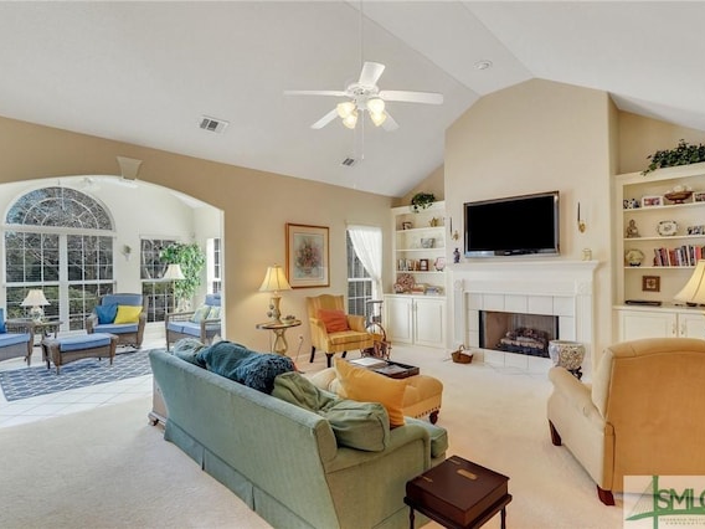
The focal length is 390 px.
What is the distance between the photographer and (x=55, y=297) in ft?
22.5

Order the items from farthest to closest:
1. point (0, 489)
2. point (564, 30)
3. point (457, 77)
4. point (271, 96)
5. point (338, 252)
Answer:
point (338, 252), point (457, 77), point (271, 96), point (564, 30), point (0, 489)

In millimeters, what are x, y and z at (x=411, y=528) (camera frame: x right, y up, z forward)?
(265, -1188, 1741)

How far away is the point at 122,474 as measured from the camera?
271 centimetres

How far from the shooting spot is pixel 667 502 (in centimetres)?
225

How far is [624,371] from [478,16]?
3.10m

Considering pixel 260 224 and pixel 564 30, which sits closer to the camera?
pixel 564 30

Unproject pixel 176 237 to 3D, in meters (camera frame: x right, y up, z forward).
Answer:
(-3.84, 0.58, 8.46)

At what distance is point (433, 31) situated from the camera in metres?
3.72

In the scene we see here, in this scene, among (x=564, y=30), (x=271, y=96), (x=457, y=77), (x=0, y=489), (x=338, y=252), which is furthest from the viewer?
(x=338, y=252)

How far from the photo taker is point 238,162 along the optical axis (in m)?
5.13

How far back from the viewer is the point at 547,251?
4.95 metres

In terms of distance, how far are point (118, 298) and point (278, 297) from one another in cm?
358

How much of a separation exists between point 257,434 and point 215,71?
3.22 metres

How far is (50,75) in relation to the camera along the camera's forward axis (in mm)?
3193

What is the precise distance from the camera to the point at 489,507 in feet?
5.26

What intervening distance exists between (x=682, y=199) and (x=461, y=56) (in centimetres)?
299

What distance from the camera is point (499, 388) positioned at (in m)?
4.47

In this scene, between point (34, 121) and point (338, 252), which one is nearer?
point (34, 121)

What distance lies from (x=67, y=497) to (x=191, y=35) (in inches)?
137

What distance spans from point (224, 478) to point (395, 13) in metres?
3.96

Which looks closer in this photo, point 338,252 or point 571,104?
point 571,104

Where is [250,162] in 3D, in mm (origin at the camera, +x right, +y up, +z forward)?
(-1375, 1374, 5196)
